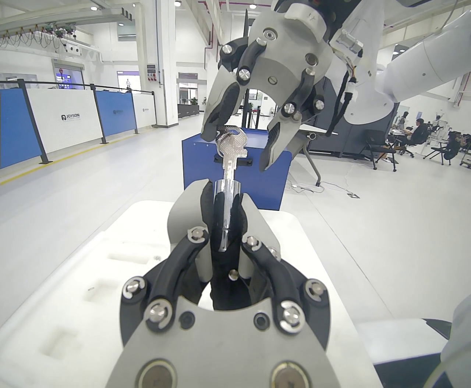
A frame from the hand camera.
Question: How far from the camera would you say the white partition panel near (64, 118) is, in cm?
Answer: 290.4 centimetres

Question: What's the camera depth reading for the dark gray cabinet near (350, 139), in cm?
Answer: 384.0 centimetres

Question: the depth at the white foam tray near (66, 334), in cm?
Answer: 23.8 centimetres

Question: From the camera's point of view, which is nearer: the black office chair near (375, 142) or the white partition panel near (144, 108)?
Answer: The black office chair

